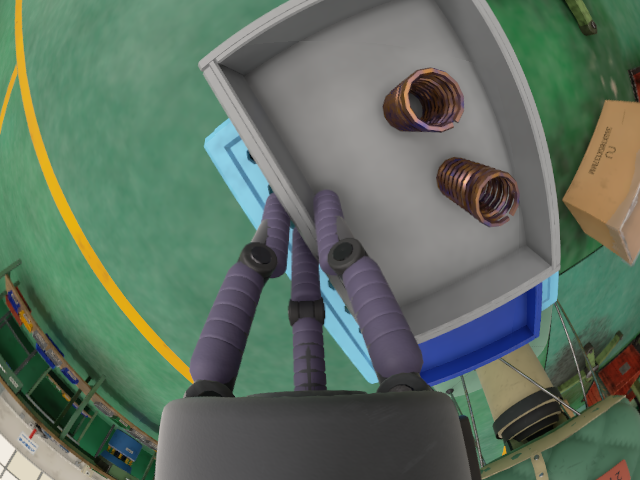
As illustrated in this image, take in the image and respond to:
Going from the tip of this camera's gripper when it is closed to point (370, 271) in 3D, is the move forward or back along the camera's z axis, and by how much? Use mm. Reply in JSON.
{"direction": "back", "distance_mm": 49}

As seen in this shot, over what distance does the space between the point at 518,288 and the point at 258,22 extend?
7.87 inches

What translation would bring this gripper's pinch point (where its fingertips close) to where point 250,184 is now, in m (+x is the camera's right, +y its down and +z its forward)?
(-0.043, -0.034, 0.052)

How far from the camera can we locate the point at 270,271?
8.7 centimetres

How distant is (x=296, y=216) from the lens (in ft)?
0.38

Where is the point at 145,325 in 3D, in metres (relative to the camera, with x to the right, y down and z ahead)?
(-0.822, 0.403, 0.953)

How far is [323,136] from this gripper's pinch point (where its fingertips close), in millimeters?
50

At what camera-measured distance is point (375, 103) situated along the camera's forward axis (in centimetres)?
12.2

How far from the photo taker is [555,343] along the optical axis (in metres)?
0.78

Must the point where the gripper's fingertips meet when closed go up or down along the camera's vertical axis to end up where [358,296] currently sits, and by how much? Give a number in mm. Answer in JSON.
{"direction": "down", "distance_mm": 25}

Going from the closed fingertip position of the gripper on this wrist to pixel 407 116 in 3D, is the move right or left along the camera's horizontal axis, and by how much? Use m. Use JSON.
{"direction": "right", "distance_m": 0.041}

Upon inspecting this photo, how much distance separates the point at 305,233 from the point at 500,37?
13.9 centimetres

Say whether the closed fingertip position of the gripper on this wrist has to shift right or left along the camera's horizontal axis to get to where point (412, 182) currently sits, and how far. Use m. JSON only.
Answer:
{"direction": "right", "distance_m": 0.062}

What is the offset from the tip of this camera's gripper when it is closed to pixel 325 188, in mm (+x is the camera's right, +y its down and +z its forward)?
(12, -22, 15)

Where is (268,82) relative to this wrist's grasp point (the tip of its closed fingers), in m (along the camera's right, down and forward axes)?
(-0.020, -0.080, -0.008)

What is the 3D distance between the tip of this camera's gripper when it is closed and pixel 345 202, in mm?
32

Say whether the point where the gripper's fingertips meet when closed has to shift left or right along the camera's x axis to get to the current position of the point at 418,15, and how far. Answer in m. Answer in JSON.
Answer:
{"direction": "right", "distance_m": 0.064}

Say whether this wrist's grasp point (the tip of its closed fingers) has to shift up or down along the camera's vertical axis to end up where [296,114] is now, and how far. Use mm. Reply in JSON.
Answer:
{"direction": "up", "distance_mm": 61}

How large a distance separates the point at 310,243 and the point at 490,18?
0.478 feet

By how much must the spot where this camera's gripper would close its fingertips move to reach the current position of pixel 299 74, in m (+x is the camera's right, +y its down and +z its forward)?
(-0.003, -0.083, -0.011)
